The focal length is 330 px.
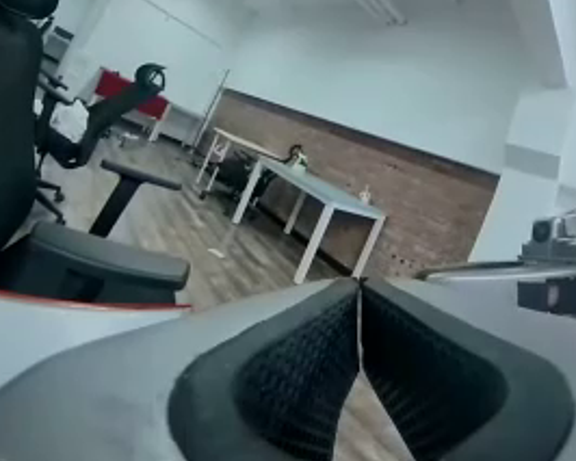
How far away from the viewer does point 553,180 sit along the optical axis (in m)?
1.840

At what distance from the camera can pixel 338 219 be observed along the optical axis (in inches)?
134.99

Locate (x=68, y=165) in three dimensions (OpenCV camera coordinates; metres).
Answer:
(-1.237, -0.281, 1.729)

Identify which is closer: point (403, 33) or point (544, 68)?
point (544, 68)

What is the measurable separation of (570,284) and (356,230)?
313.3 centimetres

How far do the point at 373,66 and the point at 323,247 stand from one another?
207.4cm

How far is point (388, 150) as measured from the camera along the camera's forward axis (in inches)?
120.74

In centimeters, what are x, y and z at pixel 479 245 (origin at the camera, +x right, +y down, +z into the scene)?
(137.8, 18.3, 222.6)

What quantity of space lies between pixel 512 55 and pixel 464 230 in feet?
5.231

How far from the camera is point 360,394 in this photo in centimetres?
169.3

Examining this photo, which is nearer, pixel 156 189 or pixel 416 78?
pixel 416 78

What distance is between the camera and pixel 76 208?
214.4 centimetres

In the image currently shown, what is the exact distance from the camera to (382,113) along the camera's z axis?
308.2 centimetres

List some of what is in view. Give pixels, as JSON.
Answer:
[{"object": "lid", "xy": [55, 325]}]

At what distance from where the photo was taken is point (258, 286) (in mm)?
2449

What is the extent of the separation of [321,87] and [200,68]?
2.941 m

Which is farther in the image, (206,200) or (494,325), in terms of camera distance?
(206,200)

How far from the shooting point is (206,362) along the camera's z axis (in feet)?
0.267
